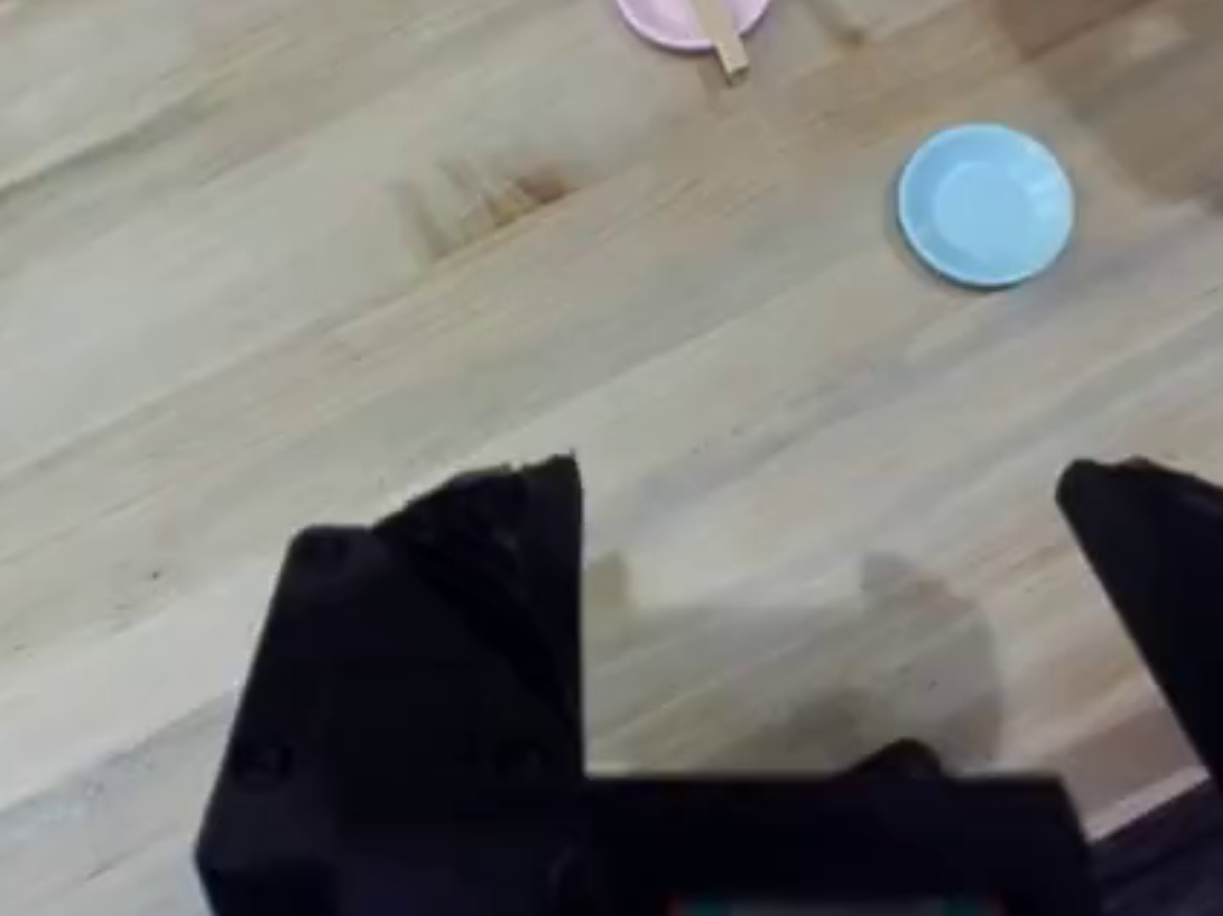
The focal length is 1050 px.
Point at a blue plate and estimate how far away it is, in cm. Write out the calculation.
Position in the image: (981, 192)
Endpoints: (925, 144), (1047, 267)
Apparent size = sqrt((1047 - 925)^2 + (267 - 144)^2) = 173 px
Actual size ≈ 7.9 cm
Depth = focal length * actual size / apparent size = 1050 * 7.9 / 173 = 47.9 cm
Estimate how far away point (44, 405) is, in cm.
49.6
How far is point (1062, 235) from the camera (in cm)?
47.9
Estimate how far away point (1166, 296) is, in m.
0.482
